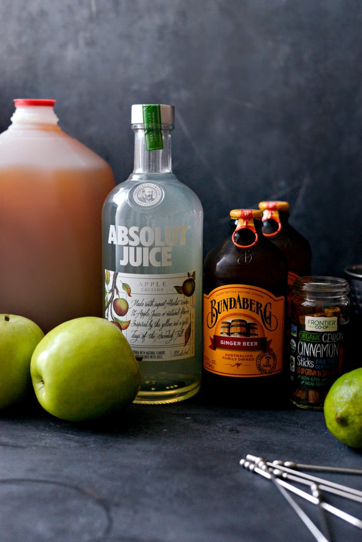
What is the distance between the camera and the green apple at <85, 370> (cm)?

approx. 70.1 centimetres

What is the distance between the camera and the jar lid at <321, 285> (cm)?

approx. 74.5 centimetres

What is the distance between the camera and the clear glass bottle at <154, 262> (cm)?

approx. 76.2 centimetres

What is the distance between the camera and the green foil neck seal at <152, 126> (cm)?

approx. 75.6 centimetres

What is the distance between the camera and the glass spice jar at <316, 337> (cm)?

approx. 73.7 centimetres

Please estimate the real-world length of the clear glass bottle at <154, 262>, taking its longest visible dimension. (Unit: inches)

approx. 9.7 inches

